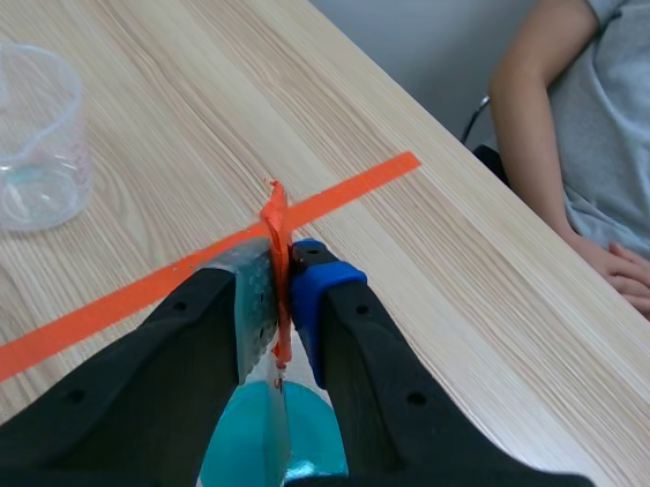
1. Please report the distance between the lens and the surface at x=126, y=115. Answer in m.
It's 0.374 meters away.
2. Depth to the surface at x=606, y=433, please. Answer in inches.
12.7 inches, roughly.
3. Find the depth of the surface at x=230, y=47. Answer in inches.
It's about 17.9 inches away.
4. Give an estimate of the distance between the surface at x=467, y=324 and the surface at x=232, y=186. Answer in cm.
Straight line: 21.2 centimeters.
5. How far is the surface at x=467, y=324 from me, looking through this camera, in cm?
Its depth is about 34.4 centimeters.
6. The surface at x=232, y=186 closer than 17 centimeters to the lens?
No
